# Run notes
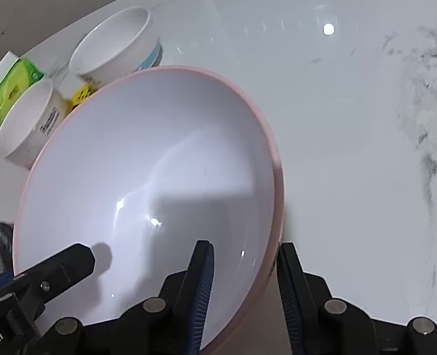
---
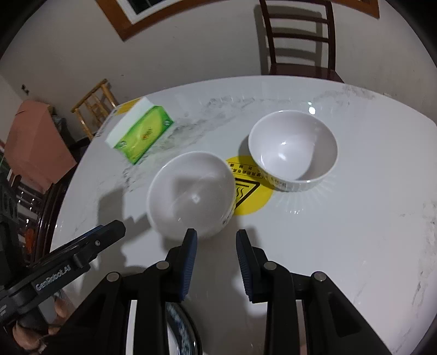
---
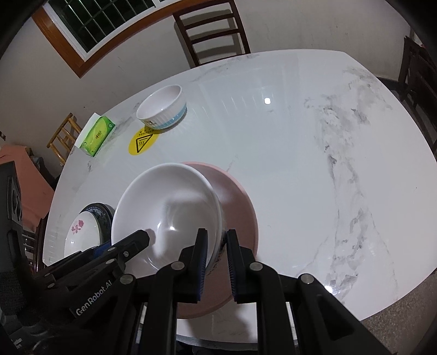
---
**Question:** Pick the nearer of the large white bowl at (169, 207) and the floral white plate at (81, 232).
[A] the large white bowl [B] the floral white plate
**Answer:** [A]

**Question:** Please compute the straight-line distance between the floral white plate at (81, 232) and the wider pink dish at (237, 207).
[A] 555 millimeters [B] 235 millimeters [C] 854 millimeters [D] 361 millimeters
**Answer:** [D]

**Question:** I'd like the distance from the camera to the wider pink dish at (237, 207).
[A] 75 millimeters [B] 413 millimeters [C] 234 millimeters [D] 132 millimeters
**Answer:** [D]

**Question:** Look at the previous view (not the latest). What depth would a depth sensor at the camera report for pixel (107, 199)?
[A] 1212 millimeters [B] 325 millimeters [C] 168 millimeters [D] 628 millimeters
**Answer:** [B]

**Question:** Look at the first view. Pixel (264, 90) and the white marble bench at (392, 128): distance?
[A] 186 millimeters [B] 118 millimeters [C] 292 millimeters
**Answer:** [B]

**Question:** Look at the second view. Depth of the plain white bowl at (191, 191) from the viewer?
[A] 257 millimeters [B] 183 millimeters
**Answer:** [A]

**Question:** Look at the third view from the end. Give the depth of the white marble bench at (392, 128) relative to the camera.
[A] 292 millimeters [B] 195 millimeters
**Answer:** [B]

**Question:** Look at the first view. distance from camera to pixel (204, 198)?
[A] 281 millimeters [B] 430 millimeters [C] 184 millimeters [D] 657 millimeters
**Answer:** [C]

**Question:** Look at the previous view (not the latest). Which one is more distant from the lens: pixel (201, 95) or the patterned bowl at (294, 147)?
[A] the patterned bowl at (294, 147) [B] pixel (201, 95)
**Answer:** [B]

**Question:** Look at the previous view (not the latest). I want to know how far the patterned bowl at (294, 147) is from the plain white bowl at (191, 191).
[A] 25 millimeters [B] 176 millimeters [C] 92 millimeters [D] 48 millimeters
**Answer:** [B]

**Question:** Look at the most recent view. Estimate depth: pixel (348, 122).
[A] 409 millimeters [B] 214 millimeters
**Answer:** [B]

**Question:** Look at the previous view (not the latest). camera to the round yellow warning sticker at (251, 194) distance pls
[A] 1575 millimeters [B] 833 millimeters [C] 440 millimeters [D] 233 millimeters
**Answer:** [D]

